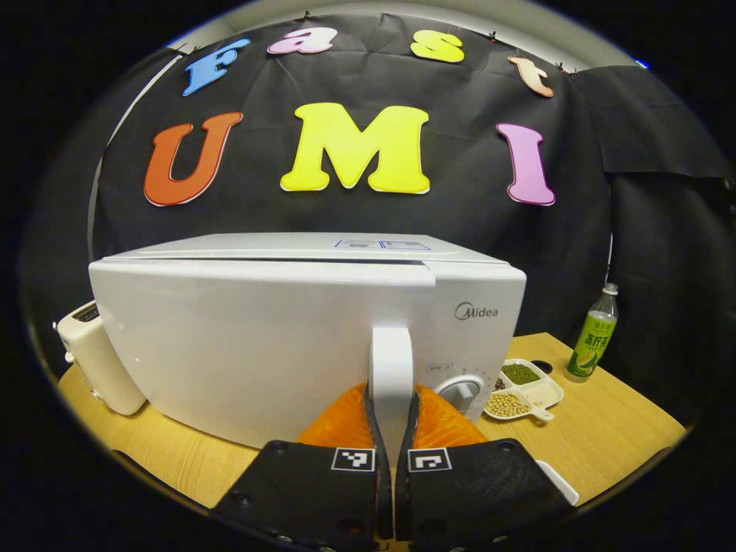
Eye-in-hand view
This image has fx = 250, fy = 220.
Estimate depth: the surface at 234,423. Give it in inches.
roughly 6.2in
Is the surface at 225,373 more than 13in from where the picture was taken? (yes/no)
no
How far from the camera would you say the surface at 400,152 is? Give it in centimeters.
roughly 50.6cm
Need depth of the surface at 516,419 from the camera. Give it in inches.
roughly 9.1in
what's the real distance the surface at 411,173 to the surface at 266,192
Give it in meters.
roughly 0.334m
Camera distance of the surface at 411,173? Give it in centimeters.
roughly 51.8cm
